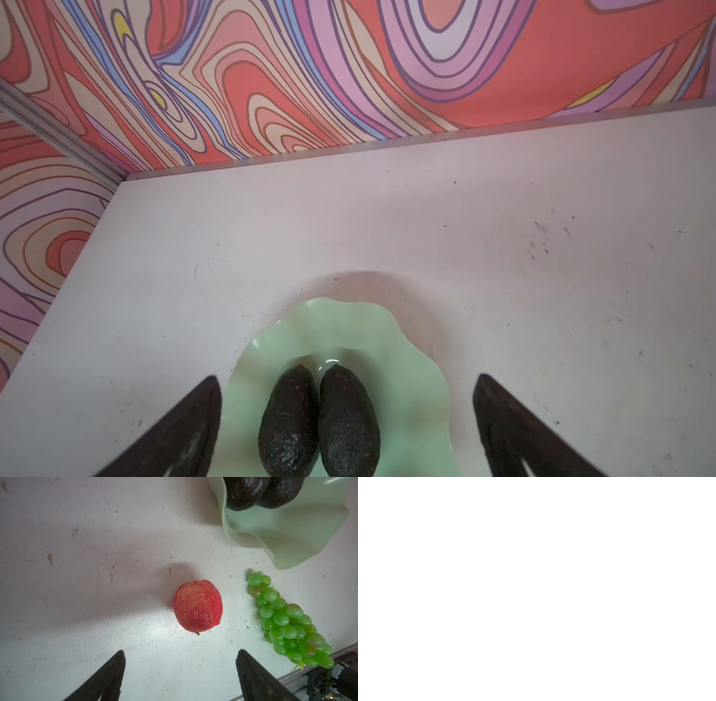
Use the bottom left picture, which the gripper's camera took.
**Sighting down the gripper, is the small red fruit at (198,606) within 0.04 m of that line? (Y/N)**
Y

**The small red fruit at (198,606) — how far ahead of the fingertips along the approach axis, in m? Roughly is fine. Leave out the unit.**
0.04

